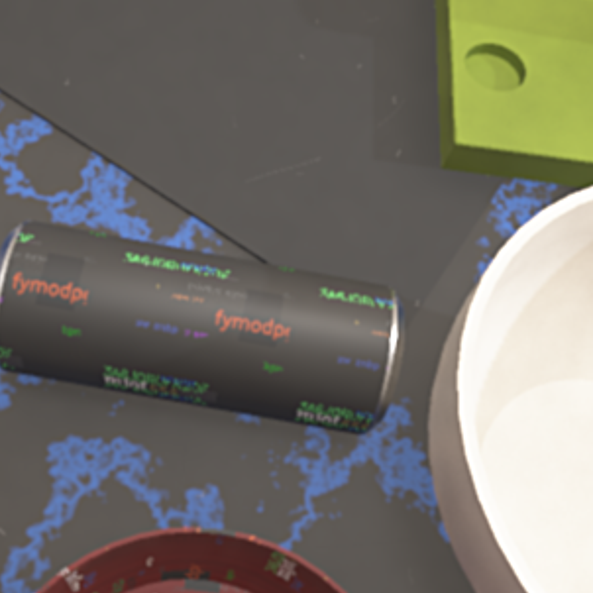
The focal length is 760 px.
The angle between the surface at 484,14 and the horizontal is 0 degrees.
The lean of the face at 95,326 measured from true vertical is 53 degrees.
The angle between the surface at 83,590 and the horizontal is 74 degrees.
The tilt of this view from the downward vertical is 30 degrees.
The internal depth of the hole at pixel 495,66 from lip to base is 7 mm.
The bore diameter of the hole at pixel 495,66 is 28 mm.
